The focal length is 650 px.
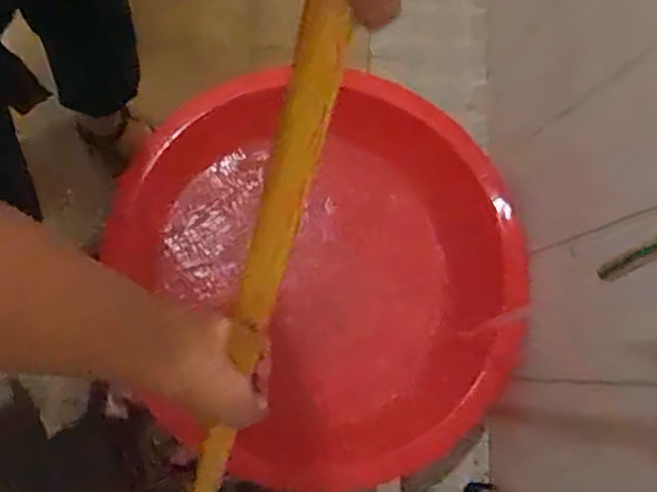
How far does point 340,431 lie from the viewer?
1.16 metres

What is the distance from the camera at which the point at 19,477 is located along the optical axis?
44.67 inches

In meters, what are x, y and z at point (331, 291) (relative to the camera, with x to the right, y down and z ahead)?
(0.002, 0.086, 1.273)

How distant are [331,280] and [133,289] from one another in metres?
0.38

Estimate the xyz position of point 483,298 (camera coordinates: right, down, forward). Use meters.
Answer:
(0.264, 0.088, 1.183)

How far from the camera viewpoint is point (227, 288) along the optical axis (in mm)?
1209

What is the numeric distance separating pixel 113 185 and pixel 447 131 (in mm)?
640

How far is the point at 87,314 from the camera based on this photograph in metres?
1.20

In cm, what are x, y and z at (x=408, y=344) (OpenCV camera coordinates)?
(13.9, 17.4, 121.4)

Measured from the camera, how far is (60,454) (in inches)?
46.00

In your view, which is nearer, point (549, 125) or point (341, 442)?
point (341, 442)

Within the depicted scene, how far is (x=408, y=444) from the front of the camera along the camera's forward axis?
3.763ft

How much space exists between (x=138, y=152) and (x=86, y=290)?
0.28 meters

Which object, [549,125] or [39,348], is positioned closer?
[39,348]

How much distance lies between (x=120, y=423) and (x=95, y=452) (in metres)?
0.07

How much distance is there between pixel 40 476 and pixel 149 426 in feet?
0.68

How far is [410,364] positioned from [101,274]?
0.59m

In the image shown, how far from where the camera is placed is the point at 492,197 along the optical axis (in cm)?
117.5

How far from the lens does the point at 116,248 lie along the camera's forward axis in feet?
4.03

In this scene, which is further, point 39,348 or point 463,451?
point 463,451

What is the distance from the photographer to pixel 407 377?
3.920 feet
